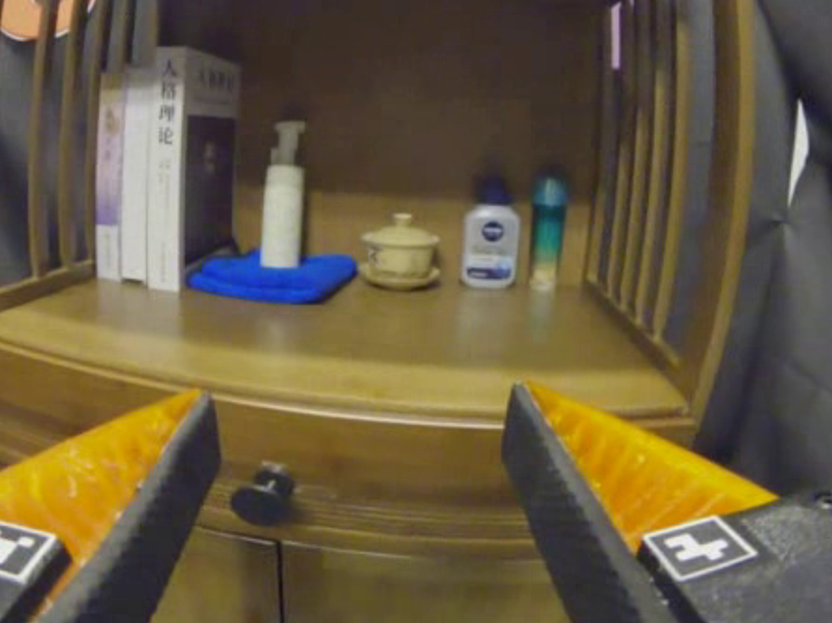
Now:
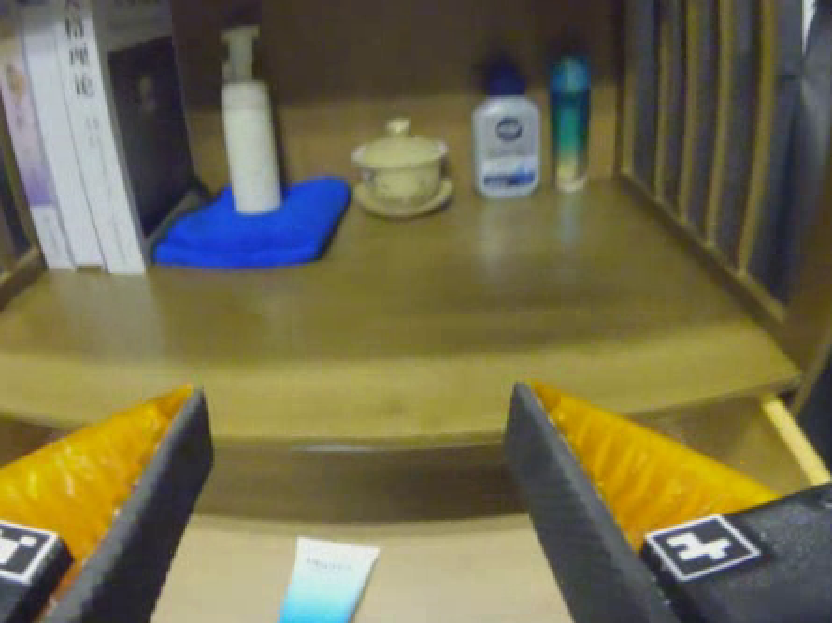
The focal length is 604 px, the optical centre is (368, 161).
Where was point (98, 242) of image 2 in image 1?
[145, 261]
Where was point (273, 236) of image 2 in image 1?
[289, 280]
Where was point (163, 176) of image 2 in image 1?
[207, 227]
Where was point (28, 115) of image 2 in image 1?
[116, 151]
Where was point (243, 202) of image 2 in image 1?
[268, 258]
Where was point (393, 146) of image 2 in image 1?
[396, 232]
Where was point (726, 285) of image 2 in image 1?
[640, 352]
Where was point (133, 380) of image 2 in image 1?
[149, 349]
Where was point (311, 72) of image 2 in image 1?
[341, 167]
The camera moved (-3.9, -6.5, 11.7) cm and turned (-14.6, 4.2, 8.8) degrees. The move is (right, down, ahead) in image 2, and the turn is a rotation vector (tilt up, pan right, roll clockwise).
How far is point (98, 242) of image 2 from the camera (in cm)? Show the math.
Same point in image 1: (145, 261)
Lens distortion: too large to triangulate
Depth ≈ 44.2 cm
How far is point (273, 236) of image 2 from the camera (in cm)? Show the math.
Same point in image 1: (289, 280)
Lens distortion: too large to triangulate
Depth ≈ 45.9 cm
